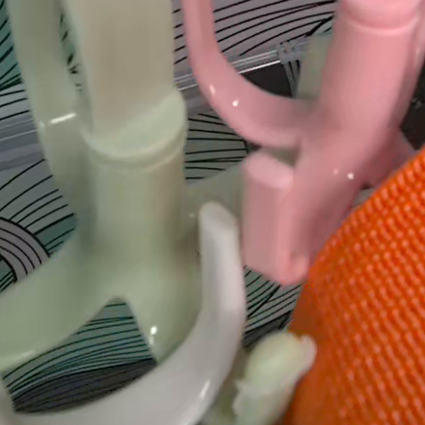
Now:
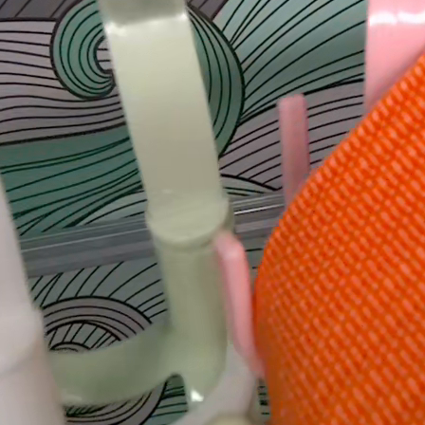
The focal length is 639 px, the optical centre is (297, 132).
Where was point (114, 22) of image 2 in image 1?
moved
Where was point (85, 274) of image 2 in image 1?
out of view
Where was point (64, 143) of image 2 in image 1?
out of view
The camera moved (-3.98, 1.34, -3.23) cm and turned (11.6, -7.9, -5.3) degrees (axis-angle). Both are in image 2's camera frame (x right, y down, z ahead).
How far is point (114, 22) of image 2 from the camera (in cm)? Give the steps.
Match in image 1: it moved, so can't triangulate
Depth by eye ≈ 7.6 cm
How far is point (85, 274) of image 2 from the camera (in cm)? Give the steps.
Match in image 1: out of view, so can't triangulate
Depth by eye ≈ 65.9 cm
